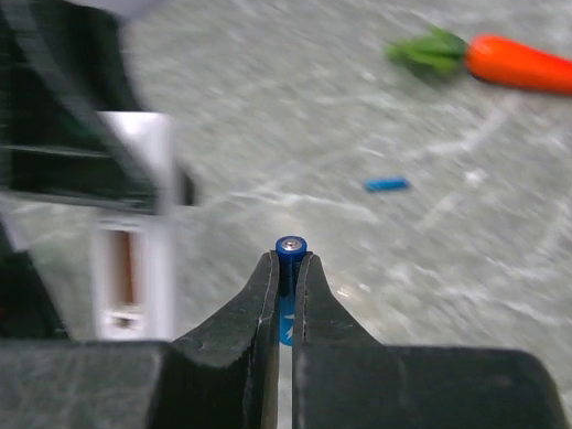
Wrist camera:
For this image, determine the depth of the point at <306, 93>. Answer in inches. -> Its depth is about 20.6 in.
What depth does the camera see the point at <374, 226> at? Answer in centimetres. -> 43.3 cm, roughly.
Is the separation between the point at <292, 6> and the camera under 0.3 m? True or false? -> False.
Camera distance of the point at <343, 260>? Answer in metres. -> Its depth is about 0.424 m.
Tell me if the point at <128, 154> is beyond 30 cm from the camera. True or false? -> False.
